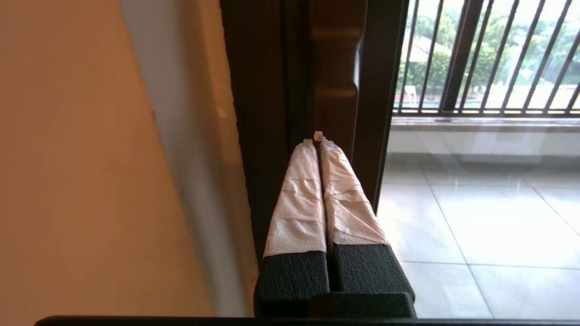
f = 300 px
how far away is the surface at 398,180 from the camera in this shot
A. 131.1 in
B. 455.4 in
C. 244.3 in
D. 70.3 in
D.
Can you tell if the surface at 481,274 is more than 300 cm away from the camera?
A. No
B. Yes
A.
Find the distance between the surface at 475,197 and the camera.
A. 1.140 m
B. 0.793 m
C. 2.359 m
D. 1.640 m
D.
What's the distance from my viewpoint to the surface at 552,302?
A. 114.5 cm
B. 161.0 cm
A.
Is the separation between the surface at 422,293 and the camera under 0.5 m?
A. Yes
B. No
B.
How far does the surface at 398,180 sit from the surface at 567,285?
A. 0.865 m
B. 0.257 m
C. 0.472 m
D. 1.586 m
A.
